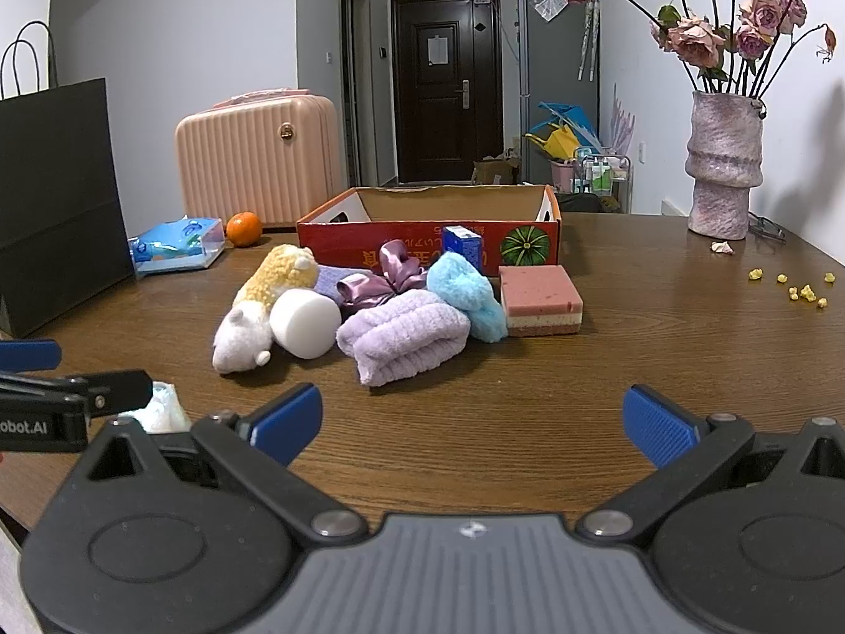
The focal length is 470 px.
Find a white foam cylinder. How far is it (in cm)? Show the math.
Location: (304, 322)
Opposite edges: (289, 353), (319, 293)
Span in pixels = sqrt((319 - 289)^2 + (353 - 293)^2) = 67 px
Physical span ≈ 5.8 cm
Distance from the camera = focal length * physical span / span in pixels = 470 * 5.8 / 67 = 40.7 cm
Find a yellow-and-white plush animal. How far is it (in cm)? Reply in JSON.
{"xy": [258, 309], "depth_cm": 38.3}
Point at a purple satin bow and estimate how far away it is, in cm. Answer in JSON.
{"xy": [382, 281], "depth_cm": 44.7}
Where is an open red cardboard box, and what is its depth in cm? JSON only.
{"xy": [429, 240], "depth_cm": 55.0}
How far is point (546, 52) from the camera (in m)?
2.929
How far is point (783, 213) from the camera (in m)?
0.792
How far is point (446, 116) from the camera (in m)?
4.859
